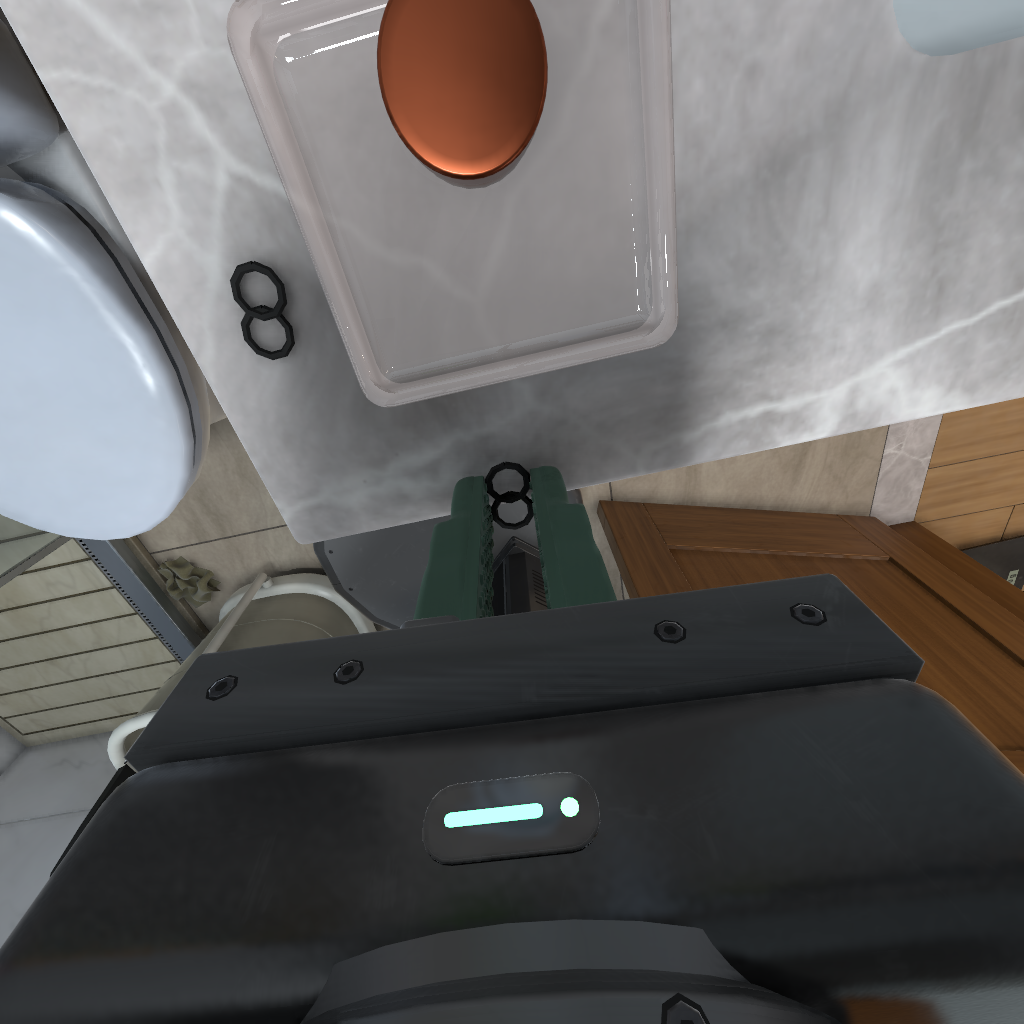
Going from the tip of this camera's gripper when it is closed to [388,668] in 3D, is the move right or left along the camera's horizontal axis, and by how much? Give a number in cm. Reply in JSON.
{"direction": "left", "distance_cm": 1.9}

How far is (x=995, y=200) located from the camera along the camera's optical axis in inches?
5.28

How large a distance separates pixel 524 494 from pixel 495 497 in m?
0.01

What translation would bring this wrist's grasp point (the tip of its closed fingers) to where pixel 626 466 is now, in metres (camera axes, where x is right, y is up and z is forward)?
(0.044, 0.012, 0.010)

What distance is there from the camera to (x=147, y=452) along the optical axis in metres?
0.58

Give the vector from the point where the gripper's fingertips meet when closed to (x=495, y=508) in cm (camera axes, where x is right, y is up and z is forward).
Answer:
(-0.5, -0.5, 0.1)

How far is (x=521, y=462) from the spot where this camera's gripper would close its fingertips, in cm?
1.6

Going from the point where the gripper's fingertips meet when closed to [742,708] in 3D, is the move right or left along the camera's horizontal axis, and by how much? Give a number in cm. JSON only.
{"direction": "right", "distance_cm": 2.9}

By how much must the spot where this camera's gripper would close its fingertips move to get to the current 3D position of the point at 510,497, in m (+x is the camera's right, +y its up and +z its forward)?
(0.000, -0.001, -0.001)

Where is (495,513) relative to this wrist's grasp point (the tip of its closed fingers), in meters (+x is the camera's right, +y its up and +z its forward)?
(-0.005, -0.006, 0.002)

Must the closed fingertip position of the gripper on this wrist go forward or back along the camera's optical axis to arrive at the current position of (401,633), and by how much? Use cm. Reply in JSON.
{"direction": "back", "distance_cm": 8.6}

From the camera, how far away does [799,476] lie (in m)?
1.14

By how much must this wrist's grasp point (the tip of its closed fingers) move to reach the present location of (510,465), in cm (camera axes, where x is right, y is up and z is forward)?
(0.0, 1.0, -0.9)

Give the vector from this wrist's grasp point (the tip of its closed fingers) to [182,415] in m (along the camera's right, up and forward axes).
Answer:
(-0.413, 0.115, 0.405)

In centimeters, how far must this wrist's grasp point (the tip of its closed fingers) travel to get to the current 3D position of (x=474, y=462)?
2.0

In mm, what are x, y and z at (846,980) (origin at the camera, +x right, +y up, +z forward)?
(28, -39, 38)

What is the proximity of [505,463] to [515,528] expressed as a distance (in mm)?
27

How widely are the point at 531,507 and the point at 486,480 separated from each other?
0.02 metres

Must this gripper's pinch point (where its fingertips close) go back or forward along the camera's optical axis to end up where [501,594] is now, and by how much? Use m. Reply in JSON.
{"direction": "forward", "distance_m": 0.671}

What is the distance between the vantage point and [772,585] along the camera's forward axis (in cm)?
7.5
